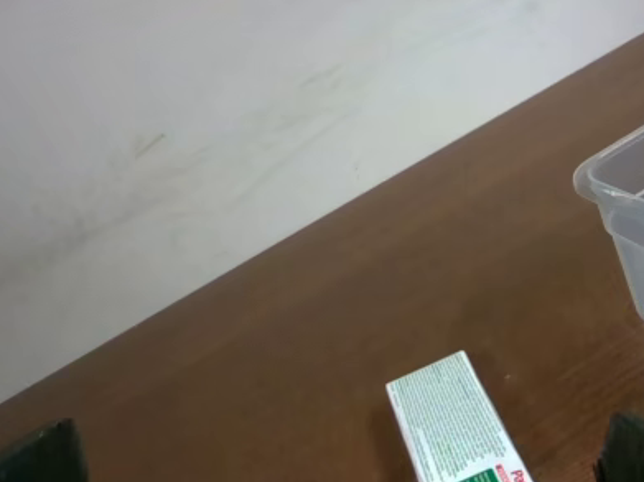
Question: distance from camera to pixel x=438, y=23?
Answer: around 58.9cm

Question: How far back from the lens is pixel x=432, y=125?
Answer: around 63.0cm

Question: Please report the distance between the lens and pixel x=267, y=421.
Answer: around 38.8cm

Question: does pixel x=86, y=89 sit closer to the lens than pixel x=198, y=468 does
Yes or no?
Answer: no

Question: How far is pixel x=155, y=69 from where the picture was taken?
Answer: around 55.1cm

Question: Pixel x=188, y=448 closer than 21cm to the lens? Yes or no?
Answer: no

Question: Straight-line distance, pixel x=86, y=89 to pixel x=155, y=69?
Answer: around 7.0cm

